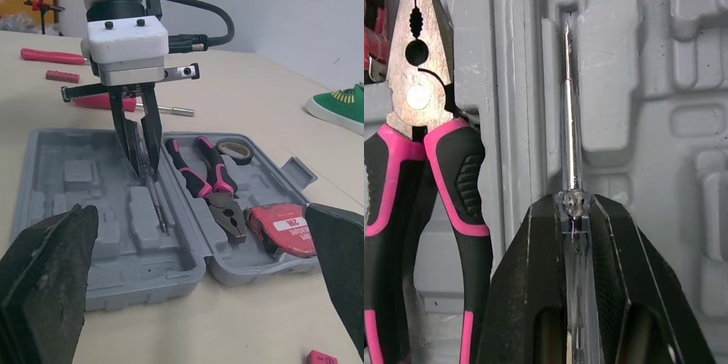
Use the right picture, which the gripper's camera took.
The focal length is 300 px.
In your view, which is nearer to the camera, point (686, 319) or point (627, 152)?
point (686, 319)

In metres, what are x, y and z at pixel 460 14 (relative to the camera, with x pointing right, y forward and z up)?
(-0.030, 0.108, 0.060)

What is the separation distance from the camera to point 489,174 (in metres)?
0.107

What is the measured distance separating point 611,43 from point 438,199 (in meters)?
0.092

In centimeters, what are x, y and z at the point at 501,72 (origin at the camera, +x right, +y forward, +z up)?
(-1.6, 10.5, 3.8)

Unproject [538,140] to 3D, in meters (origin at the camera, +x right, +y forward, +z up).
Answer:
(-0.002, 0.103, 0.014)

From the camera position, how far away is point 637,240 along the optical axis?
6.9 cm

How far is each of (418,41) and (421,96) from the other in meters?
0.020

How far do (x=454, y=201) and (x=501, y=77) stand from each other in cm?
4.7

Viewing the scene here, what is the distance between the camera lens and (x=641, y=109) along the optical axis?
4.41 inches

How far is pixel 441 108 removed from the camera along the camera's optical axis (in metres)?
0.110

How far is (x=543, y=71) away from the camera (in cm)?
10.4

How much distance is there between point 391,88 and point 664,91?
0.104 meters

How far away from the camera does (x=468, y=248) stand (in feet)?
0.360

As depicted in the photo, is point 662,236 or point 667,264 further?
point 662,236

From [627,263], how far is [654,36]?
8.8cm

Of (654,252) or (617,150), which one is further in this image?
(617,150)

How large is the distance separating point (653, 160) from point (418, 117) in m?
0.090

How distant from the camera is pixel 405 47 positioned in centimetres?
11.3

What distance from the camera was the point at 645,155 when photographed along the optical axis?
0.372 feet

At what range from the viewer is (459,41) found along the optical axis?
0.356ft
